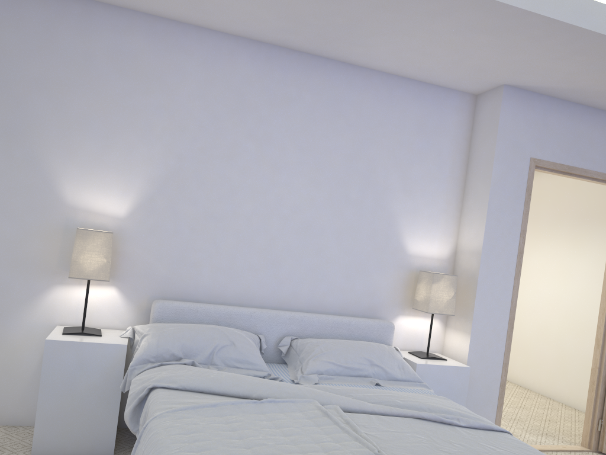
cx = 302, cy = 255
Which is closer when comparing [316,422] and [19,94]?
[316,422]

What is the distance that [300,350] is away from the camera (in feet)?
10.4

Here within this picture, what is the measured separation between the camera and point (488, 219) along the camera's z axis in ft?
11.7

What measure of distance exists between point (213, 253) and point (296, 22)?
4.78 feet

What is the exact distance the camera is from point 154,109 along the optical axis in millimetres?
3169

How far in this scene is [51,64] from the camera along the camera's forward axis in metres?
2.99

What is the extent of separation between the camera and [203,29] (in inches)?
127

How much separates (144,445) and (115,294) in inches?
57.7

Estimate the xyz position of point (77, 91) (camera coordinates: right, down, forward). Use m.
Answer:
(-1.31, -0.95, 3.04)

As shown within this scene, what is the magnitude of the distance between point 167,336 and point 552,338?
4422 mm

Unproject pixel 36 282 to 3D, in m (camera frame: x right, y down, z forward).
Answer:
(-1.54, 0.16, 3.02)

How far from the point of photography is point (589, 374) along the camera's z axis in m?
5.11

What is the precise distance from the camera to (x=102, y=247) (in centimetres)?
288

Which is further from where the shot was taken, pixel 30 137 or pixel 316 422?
pixel 30 137

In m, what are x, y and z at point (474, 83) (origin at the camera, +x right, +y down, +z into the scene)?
(1.18, -1.18, 3.59)

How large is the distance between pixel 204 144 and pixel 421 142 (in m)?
1.52

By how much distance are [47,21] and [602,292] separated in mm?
4177

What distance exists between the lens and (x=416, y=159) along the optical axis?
12.2ft

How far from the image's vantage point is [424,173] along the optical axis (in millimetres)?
3726

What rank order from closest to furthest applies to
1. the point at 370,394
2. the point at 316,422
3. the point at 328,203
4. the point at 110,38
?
the point at 316,422 < the point at 370,394 < the point at 110,38 < the point at 328,203

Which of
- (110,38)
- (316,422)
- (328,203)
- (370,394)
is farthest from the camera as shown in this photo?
(328,203)

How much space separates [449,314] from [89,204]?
2395mm

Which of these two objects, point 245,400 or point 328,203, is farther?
point 328,203
